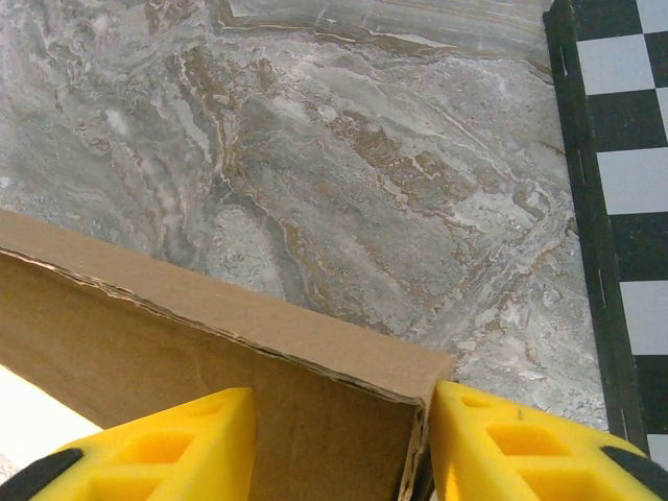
[request] How far are the surface at 306,80 and the black-and-white checkerboard panel @ 616,136 from each other (centimetres)? Digits only.
[reply] 22.6
[request] How far are the surface at 240,101 and the surface at 40,56 from each other (centimetres)? Digits only.
[reply] 21.7
[request] How far are the surface at 405,292 and the surface at 509,253 from each other (centimetres)? Digits only.
[reply] 7.6
[request] How far are the surface at 215,326 and the surface at 533,241 from each other (centimetres)? Digits only.
[reply] 24.7
[request] What depth does the camera see the surface at 240,101 at (centimetres)? Digits only.
[reply] 34.0
[request] Report the depth value at the black-and-white checkerboard panel @ 616,136. Answer in centimetres. Digits only.
[reply] 24.6
